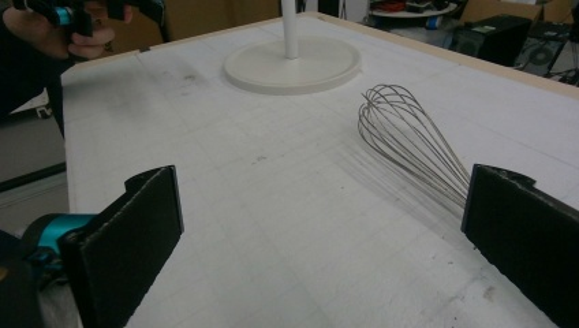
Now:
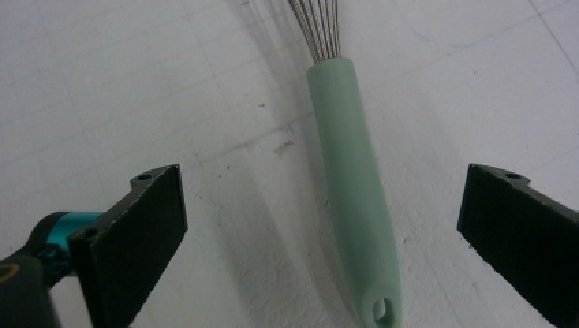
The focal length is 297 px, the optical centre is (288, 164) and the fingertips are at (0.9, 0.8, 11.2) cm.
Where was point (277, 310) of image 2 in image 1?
out of view
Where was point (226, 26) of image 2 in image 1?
[393, 215]
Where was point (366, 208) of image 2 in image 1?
out of view
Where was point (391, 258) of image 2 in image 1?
out of view
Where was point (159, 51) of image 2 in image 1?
[354, 238]
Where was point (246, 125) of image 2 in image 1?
[447, 279]
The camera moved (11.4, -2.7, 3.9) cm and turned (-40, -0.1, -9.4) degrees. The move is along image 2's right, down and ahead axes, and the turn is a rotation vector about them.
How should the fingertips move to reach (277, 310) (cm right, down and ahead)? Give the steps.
Match in image 1: out of view, so can't triangulate
Estimated depth ≈ 13.0 cm
Right of the camera = (x − centre x) × depth / focal length = (277 − 288) × 13.0 / 297 = -0.5 cm
Down from the camera = (y − centre y) × depth / focal length = (310 − 164) × 13.0 / 297 = 6.4 cm
Offset = (right, down, depth) − fingertips = (-0.5, 6.4, 13.0) − (0.9, 0.8, 11.2) = (-1.4, 5.6, 1.8) cm
Between the fingers? no
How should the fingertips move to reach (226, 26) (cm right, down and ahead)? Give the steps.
Match in image 1: (393, 215)
Lens distortion: small
With the camera's turn undone = (393, 215) rotated by (40, 0.1, 9.4) degrees = (414, 12)
Shift in x = 414 − 226 = 188 px
Pixels from centre = 414 − 288 = 126 px
Depth = (focal length × move right − pixels from centre × move ahead) / shift = (297 × 11.4 − 126 × 3.9) / 188 = (3385.8 − 491.4) / 188 = 2894.4 / 188 = 15.4 cm
Right of the camera = (x − centre x) × depth / focal length = (226 − 288) × 15.4 / 297 = -3.2 cm
Down from the camera = (y − centre y) × depth / focal length = (26 − 164) × 15.4 / 297 = -7.2 cm
Offset = (right, down, depth) − fingertips = (-3.2, -7.2, 15.4) − (0.9, 0.8, 11.2) = (-4.1, -8.0, 4.2) cm
Between the fingers? no
